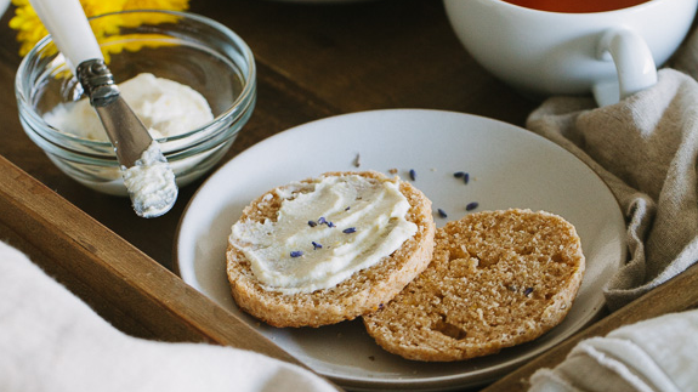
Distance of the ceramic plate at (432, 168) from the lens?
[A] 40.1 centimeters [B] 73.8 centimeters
B
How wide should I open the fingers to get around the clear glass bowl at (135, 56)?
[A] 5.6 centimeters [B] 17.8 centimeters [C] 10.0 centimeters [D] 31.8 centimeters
C
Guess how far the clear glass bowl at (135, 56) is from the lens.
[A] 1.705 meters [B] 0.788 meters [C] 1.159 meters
B
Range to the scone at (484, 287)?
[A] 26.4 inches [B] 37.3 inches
A
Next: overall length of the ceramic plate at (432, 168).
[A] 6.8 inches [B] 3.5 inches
A
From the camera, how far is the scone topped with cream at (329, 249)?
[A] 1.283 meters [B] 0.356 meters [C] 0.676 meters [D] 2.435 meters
C
